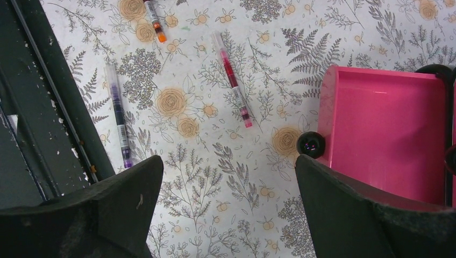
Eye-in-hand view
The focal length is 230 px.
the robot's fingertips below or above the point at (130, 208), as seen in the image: above
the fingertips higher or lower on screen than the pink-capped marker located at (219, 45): lower
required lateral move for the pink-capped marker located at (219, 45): left
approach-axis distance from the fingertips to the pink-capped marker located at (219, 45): 0.218 meters
